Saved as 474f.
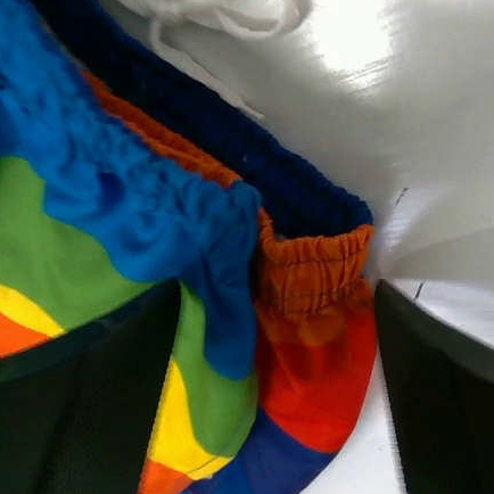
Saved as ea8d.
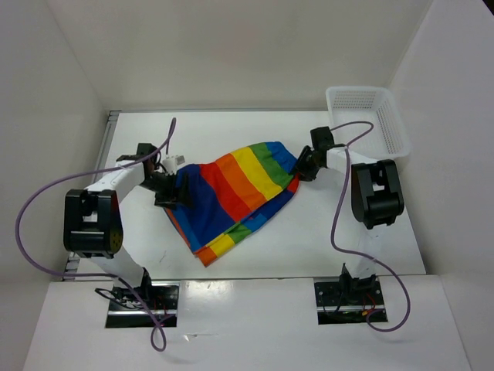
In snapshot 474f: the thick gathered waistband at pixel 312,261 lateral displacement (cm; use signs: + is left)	-1.1
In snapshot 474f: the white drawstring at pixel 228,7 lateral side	left
